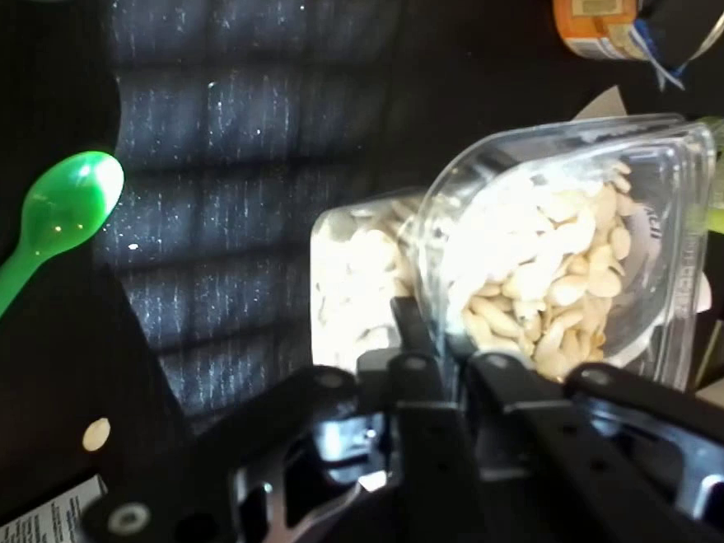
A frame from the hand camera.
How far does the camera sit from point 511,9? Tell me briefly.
Along the camera's viewing axis, point 511,9 is 0.363 meters out.
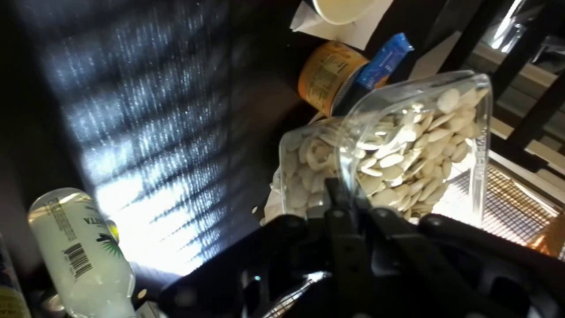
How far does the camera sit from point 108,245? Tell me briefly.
Along the camera's viewing axis, point 108,245 is 0.260 meters out.
